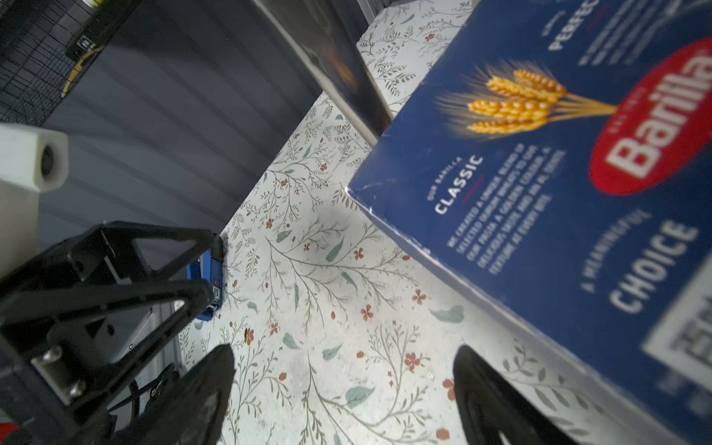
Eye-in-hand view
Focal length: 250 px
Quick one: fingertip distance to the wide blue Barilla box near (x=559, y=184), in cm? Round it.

About 9 cm

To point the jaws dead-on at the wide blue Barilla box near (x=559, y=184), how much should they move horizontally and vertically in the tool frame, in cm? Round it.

Right: 7 cm, up: 6 cm

